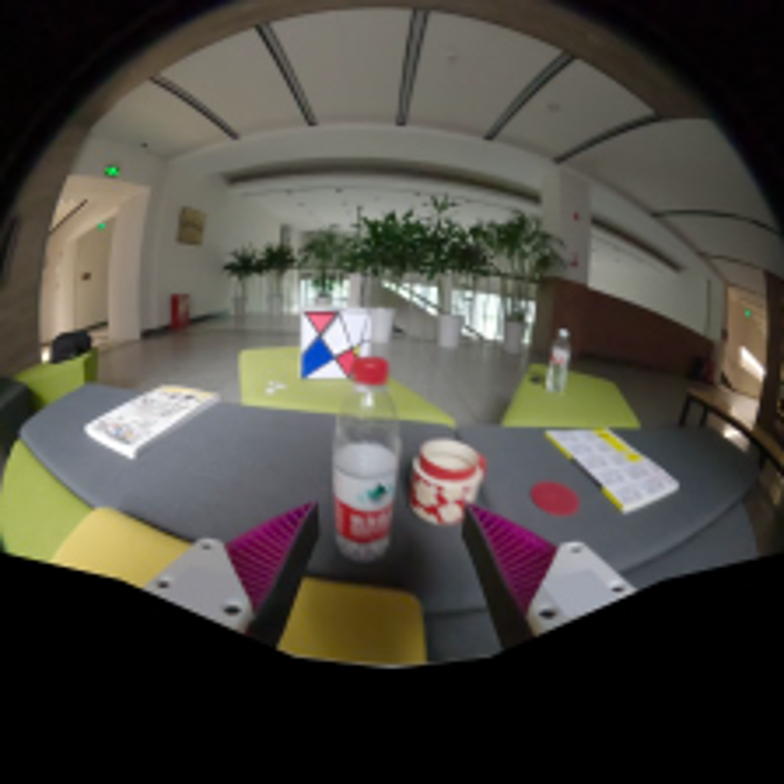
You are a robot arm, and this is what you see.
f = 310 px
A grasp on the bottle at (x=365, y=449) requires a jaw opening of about 5.9 cm.
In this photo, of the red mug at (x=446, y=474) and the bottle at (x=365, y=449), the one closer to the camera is the bottle.
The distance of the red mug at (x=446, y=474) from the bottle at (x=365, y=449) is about 13.4 cm.
